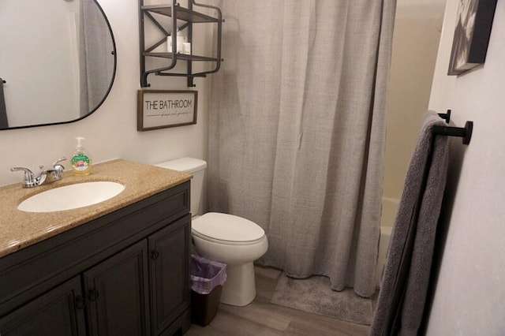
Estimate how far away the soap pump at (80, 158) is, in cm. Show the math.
Endpoints: (77, 136), (87, 174)
Physical size ≈ 18.9 cm
Size in the image = √((87 − 77)² + (174 − 136)²) = 39 px
Focal length ≈ 330 px
Distance = focal length × physical size / size in the image = 330 × 18.9 / 39 = 159.9 cm
